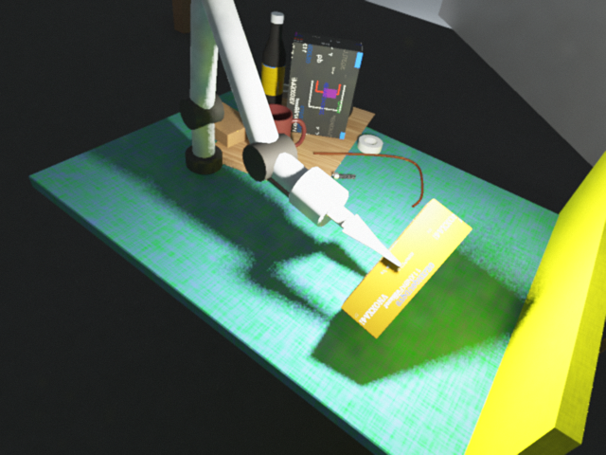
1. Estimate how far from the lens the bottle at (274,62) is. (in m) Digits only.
1.027
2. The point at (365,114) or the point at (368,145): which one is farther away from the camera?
point at (365,114)
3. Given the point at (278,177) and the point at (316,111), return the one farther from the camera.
point at (316,111)
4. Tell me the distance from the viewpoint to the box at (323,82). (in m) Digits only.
0.951
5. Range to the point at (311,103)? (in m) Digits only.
0.988
